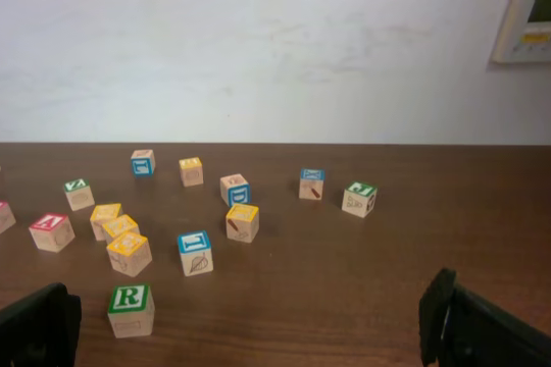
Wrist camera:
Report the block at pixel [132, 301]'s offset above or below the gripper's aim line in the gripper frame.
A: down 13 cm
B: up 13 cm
A: down 13 cm
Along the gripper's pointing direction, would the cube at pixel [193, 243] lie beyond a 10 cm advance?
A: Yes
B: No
A: Yes
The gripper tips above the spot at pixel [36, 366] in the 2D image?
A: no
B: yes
B: yes
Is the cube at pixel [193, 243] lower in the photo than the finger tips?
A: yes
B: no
B: no
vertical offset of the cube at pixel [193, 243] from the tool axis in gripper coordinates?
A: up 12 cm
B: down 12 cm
B: down 12 cm
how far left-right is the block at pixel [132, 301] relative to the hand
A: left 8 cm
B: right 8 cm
A: left 8 cm
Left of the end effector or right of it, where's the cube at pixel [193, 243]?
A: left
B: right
A: left
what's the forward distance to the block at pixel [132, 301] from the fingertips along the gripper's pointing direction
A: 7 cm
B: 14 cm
B: 14 cm
